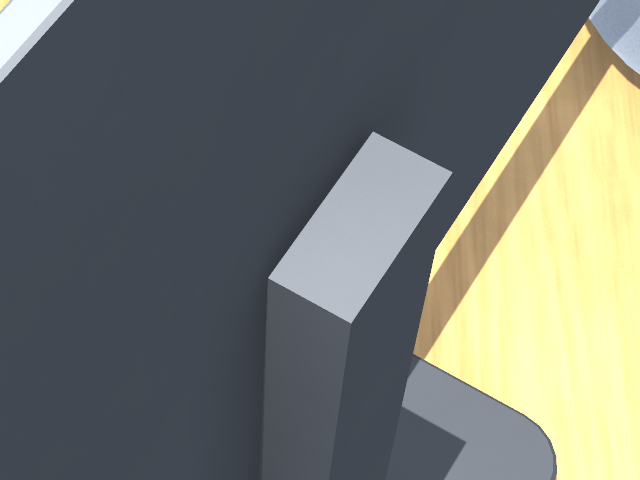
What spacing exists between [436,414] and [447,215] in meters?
0.114

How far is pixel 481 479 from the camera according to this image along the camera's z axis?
684 millimetres

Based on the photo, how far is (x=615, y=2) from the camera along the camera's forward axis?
820mm

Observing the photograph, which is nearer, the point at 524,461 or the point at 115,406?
the point at 115,406

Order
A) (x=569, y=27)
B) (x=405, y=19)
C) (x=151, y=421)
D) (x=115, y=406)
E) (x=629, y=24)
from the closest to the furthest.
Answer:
(x=115, y=406), (x=151, y=421), (x=405, y=19), (x=569, y=27), (x=629, y=24)

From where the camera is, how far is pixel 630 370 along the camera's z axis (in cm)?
72.5

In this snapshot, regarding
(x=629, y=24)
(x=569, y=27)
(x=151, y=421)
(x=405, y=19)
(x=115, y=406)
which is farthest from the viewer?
(x=629, y=24)

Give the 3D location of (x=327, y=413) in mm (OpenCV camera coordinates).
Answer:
(2, 50, 463)

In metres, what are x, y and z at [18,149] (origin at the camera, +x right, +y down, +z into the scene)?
(-0.047, -0.014, 0.251)

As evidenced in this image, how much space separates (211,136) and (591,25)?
1.742 feet

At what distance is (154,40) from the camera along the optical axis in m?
0.278

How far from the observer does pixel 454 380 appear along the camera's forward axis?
70.7 cm

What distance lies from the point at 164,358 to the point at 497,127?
0.928ft

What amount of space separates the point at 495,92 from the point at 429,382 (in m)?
0.166

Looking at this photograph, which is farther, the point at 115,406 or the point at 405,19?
the point at 405,19

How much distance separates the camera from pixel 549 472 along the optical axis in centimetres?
68.7

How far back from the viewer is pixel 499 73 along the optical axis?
0.578 m

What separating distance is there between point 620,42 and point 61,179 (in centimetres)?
56.5

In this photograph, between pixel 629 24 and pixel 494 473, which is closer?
pixel 494 473

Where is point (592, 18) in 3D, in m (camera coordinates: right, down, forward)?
(0.135, -0.110, 0.798)

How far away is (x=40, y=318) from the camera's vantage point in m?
0.293

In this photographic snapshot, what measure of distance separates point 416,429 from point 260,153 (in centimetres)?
34.8

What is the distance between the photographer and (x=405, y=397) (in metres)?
0.702
